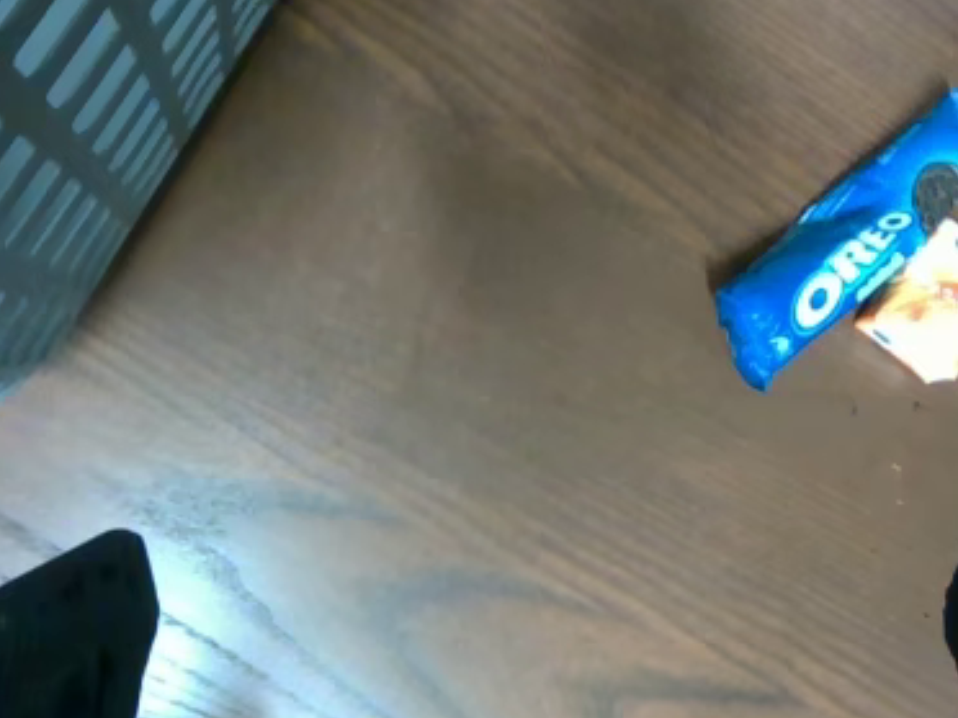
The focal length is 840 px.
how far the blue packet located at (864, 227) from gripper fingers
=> 36.1 cm
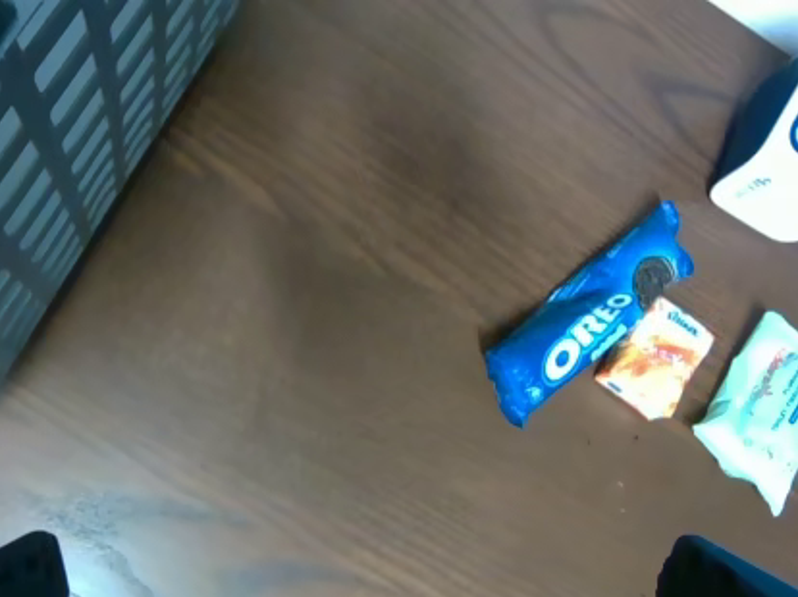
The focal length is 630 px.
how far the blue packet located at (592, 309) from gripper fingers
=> 35.7 cm
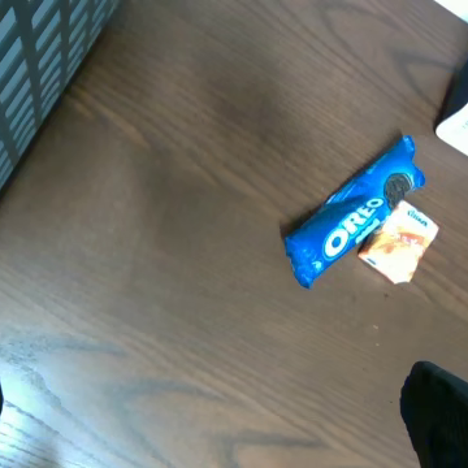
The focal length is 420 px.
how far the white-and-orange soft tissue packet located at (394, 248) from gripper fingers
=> 38.2 cm
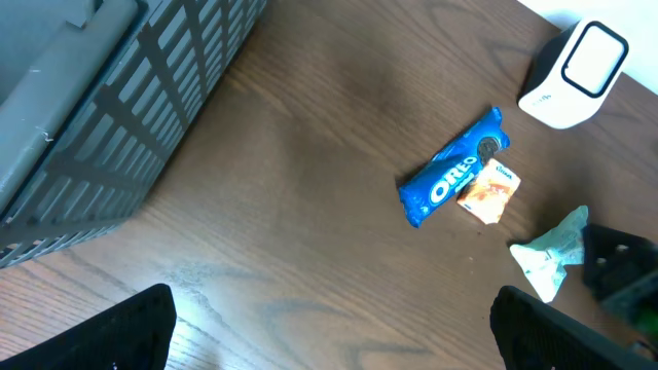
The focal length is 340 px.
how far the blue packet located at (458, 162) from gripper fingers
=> 36.1 cm
